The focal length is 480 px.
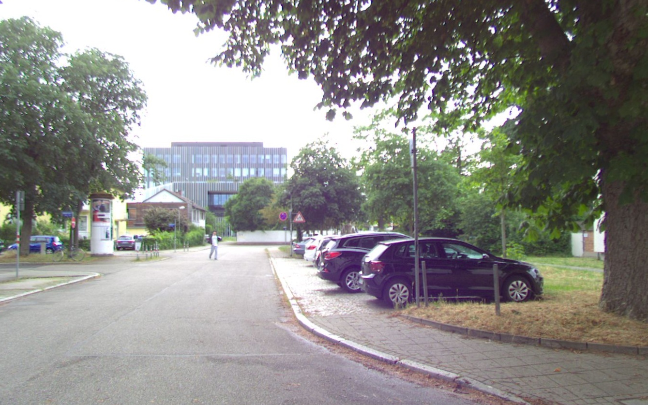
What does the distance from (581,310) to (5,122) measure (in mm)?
27240

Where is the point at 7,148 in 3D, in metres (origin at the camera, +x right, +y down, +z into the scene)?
(-16.21, -2.70, 23.81)

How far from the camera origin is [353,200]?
37.4 meters

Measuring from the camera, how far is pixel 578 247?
100 ft

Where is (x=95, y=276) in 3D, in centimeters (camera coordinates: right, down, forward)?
(-885, 278, 1805)

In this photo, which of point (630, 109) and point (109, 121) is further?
point (109, 121)

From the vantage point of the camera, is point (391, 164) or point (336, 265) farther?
point (391, 164)

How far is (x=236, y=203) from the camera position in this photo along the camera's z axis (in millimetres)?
74151

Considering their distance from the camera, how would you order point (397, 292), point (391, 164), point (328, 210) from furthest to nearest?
1. point (328, 210)
2. point (391, 164)
3. point (397, 292)

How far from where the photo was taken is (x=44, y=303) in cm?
1062

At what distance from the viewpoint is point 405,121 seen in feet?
32.2

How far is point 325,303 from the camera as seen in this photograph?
37.3ft

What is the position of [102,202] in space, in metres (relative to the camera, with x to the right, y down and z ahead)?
(-14.37, 0.01, 30.56)

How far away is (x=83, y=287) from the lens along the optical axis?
14462 mm

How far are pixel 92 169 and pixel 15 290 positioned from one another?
21.7 metres

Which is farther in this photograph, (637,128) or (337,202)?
(337,202)

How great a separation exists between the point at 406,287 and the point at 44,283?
11.9 m

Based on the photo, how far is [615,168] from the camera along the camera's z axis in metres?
6.21

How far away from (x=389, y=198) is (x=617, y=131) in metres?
19.9

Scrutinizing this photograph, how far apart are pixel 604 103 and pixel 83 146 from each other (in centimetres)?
3068

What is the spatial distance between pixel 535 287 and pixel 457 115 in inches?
164

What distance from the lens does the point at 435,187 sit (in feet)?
84.2

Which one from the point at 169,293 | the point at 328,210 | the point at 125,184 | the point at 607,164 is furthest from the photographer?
the point at 328,210
